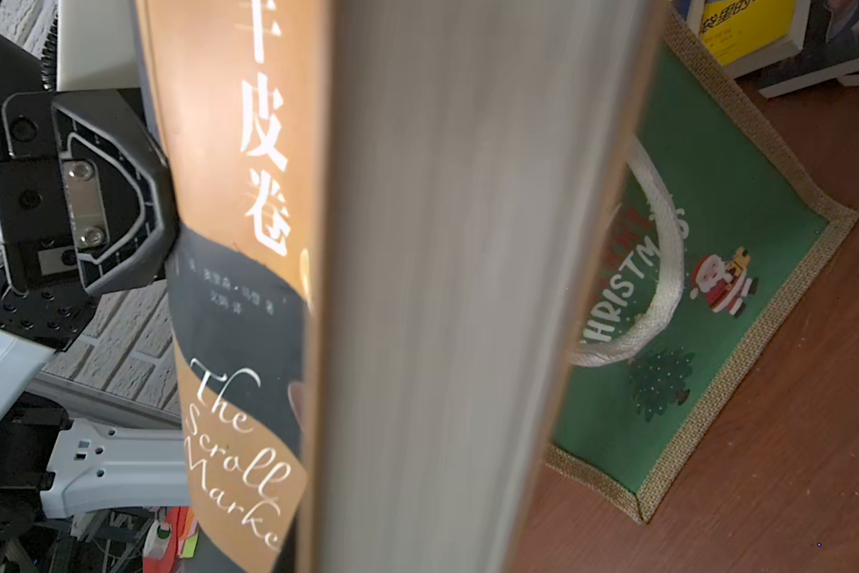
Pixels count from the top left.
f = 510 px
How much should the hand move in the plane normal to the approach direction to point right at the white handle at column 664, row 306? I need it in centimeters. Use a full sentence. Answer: Aligning the claw with the white handle at column 664, row 306 in the gripper's own frame takes 17.1 cm to the right and 9.7 cm down.
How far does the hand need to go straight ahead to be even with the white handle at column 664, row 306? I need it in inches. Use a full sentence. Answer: The remaining forward travel before the fingers are even with the white handle at column 664, row 306 is 7.8 in.
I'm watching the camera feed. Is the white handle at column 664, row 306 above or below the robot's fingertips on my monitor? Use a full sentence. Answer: In the image, the white handle at column 664, row 306 is above the robot's fingertips.
